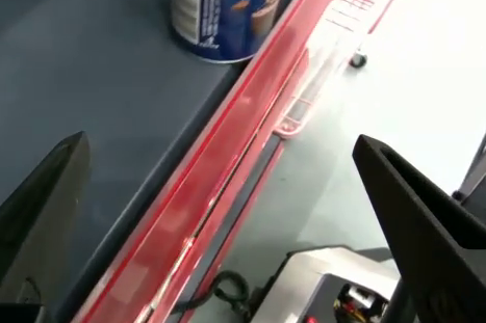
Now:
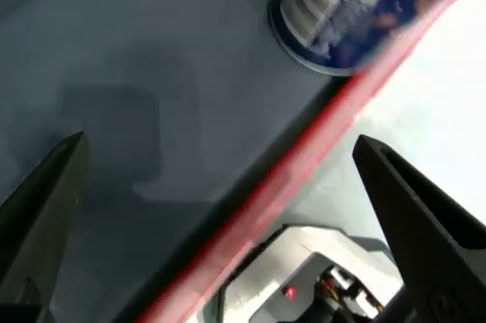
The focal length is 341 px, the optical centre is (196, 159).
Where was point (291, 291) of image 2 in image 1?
[312, 321]
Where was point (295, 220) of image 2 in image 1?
[298, 247]
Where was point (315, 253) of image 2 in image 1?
[326, 275]
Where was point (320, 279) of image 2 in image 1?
[340, 303]
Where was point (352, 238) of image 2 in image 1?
[359, 252]
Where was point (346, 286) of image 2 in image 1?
[368, 304]
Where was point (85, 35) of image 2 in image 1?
[15, 75]
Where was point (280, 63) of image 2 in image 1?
[182, 63]
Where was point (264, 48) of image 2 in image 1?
[167, 55]
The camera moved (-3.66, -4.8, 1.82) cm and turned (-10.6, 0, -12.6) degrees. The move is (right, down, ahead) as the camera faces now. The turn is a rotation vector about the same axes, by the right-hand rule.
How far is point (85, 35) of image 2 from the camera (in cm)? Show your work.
Match in image 1: (15, 75)
Lens distortion: small
With the camera's turn undone = (15, 75) rotated by (10.6, 0, 12.6) degrees = (33, -37)
Parallax in y = -37 - 35 = -72 px
Pixels from centre = -37 - 159 = -196 px
Depth = (focal length * move down - pixels from centre * move ahead) / parallax = (341 * (-4.8) - (-196) * 1.82) / (-72) = (-1636.8 - (-356.72)) / (-72) = -1280.08 / (-72) = 17.8 cm
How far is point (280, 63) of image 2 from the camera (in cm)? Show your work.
Match in image 1: (182, 63)
Lens distortion: small
With the camera's turn undone = (182, 63) rotated by (10.6, 0, 12.6) degrees = (211, -10)
Parallax in y = -10 - 63 = -73 px
Pixels from centre = -10 - 159 = -169 px
Depth = (focal length * move down - pixels from centre * move ahead) / parallax = (341 * (-4.8) - (-169) * 1.82) / (-73) = (-1636.8 - (-307.58)) / (-73) = -1329.22 / (-73) = 18.2 cm
